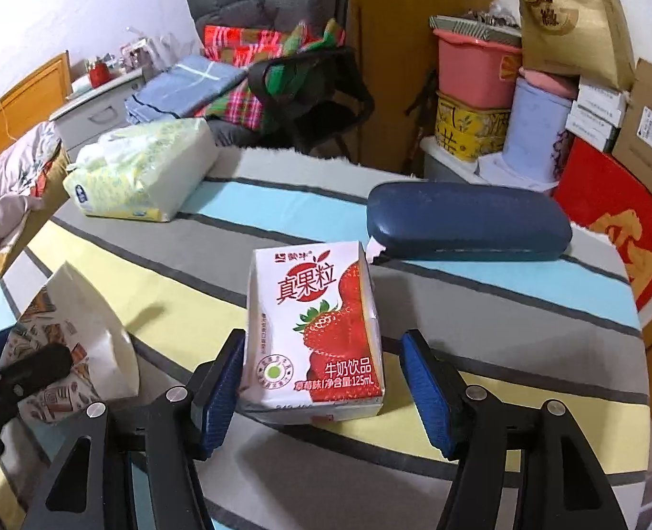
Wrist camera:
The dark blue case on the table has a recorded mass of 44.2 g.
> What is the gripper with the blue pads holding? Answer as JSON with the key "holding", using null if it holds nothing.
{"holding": null}
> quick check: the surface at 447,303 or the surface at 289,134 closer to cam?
The surface at 447,303 is nearer.
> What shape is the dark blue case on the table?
The dark blue case is a long rectangle with rounded ends.
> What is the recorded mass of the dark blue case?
The recorded mass of the dark blue case is 44.2 g.
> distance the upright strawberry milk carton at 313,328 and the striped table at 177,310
approx 0.097 m
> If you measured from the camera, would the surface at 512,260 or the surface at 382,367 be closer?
The surface at 382,367 is the nearer one.
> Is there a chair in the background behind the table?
Yes, there is a dark chair behind the table.
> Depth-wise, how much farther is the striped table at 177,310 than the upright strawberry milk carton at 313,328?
Approximately 0.050 m.
